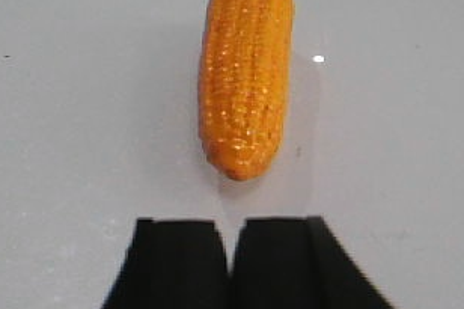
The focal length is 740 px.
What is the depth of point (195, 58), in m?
0.417
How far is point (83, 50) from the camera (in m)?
0.431
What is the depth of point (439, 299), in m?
0.281
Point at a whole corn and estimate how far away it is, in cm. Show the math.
Pixel: (246, 74)
Endpoints: (200, 73), (290, 79)
Size in pixels = √((290 - 200)² + (79 - 73)²) = 90 px
Actual size ≈ 4.2 cm
Distance from the camera = focal length × actual size / size in pixels = 740 × 4.2 / 90 = 34.5 cm
